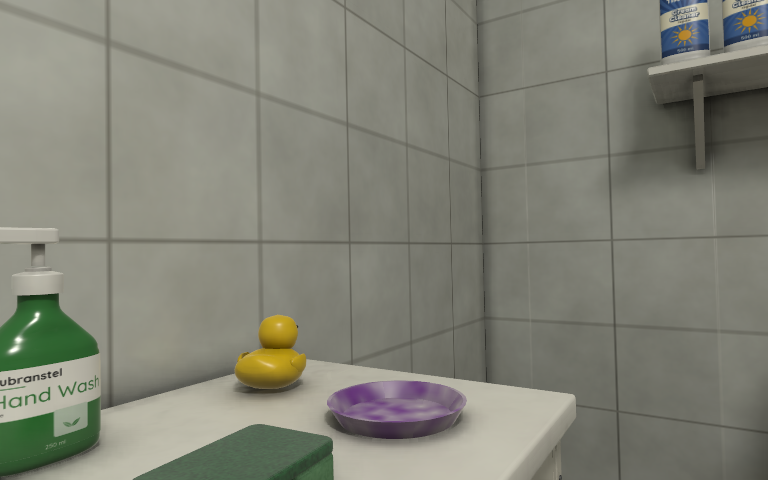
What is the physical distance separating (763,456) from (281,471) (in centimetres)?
116.2

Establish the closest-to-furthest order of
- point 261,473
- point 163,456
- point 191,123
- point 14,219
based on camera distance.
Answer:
1. point 261,473
2. point 163,456
3. point 14,219
4. point 191,123

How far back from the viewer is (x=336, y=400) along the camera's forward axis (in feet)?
1.43

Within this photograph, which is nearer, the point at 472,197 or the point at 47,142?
the point at 47,142

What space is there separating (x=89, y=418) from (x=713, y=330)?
45.30 inches

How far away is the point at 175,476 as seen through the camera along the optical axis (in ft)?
0.81

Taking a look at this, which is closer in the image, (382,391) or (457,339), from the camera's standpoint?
(382,391)

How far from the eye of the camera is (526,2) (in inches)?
50.23

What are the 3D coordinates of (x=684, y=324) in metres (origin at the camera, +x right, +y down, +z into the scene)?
(0.659, 0.185, 1.080)

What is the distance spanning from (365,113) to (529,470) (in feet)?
2.20

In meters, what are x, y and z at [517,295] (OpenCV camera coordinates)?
(0.347, 0.144, 1.281)

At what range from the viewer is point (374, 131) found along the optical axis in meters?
0.90

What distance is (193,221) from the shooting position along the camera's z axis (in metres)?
0.57

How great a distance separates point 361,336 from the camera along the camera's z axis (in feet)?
2.78

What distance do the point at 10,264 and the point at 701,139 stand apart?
3.778 ft

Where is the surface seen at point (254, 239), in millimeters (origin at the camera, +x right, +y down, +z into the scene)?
(-171, -1, 652)

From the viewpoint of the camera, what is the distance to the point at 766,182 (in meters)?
1.00

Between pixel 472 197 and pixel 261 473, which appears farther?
pixel 472 197

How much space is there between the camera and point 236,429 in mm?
404

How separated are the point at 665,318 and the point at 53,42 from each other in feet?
3.90

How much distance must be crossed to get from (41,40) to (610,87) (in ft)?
3.69

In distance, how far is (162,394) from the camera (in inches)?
20.13

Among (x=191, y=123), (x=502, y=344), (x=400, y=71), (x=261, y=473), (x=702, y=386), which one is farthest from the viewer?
(x=502, y=344)
